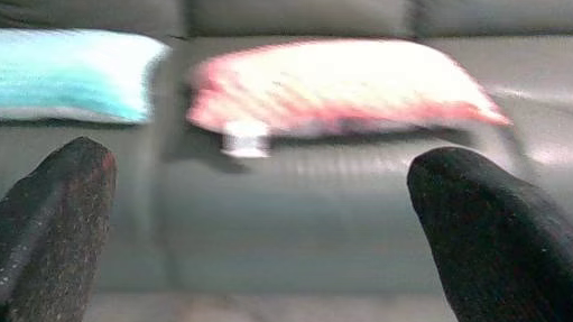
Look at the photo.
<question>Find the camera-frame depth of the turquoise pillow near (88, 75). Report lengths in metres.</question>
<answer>0.683 m</answer>
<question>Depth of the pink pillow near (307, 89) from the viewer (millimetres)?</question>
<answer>645 mm</answer>
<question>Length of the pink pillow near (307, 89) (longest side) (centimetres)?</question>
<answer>41.3 cm</answer>
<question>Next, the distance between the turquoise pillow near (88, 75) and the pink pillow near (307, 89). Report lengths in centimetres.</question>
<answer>33.1 cm</answer>
